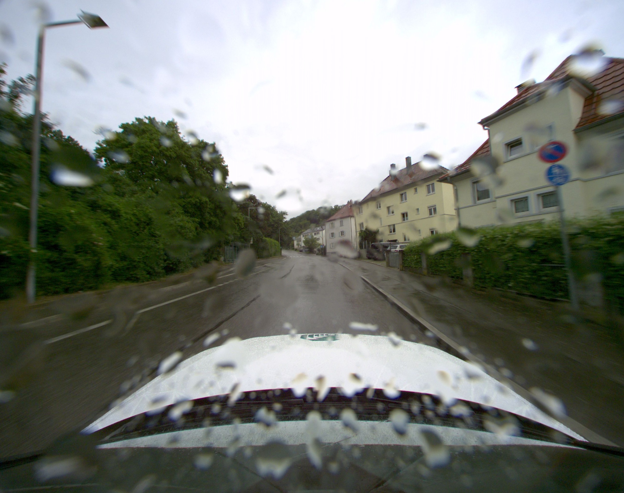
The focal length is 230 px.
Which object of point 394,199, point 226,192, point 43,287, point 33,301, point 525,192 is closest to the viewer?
point 33,301

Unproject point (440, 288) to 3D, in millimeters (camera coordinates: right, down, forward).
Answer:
(3853, 1317, 7250)

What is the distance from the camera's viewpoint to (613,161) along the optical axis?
867cm

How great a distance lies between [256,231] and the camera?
37.1 m

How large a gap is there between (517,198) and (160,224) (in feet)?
56.0

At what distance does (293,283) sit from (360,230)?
25.1m

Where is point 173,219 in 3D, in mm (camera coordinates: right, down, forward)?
(-7850, -1367, 12805)

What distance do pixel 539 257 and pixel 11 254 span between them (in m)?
12.5

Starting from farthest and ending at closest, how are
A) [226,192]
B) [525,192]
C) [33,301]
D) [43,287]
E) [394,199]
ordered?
[394,199] → [226,192] → [525,192] → [43,287] → [33,301]

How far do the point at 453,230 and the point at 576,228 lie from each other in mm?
4485

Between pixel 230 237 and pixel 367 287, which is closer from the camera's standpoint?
pixel 367 287

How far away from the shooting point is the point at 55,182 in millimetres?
8262

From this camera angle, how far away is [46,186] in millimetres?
8409

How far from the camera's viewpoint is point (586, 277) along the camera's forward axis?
3945 mm

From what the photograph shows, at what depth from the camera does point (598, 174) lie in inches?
353

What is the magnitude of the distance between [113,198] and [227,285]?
5.93 meters

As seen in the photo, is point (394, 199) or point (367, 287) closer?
point (367, 287)

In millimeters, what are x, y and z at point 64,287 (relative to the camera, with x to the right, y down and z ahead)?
(-7741, 1274, 7184)

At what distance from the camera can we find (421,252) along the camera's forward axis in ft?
37.0

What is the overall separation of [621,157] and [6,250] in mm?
19333

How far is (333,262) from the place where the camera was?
1078 inches

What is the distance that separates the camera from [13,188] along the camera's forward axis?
662cm
